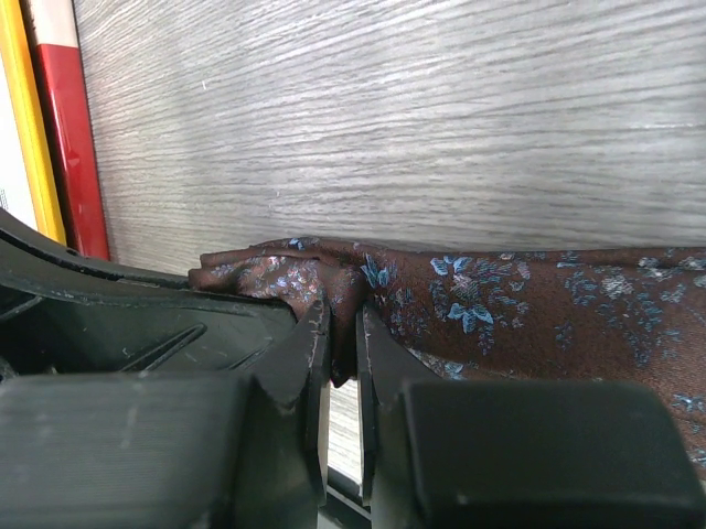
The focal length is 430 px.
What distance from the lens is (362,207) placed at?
152mm

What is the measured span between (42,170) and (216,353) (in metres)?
0.22

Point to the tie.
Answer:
(519, 309)

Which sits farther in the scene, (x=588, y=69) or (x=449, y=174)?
(x=449, y=174)

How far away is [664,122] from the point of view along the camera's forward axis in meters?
0.09

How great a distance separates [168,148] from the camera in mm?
235

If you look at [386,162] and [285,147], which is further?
[285,147]

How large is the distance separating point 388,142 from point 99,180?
0.867 ft

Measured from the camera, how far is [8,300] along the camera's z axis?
0.12 m

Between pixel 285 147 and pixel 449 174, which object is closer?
pixel 449 174

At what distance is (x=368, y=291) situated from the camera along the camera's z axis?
141mm

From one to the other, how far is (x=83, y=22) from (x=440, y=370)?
31.2cm

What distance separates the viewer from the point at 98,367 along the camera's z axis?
0.469 feet

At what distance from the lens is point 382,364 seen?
92 mm

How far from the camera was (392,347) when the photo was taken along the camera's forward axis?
4.03 inches

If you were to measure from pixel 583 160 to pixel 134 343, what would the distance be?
0.479 ft

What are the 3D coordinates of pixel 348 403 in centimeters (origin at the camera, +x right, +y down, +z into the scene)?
(-0.3, 5.8, 17.9)

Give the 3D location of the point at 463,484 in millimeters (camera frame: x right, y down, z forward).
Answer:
(8, 16, 30)
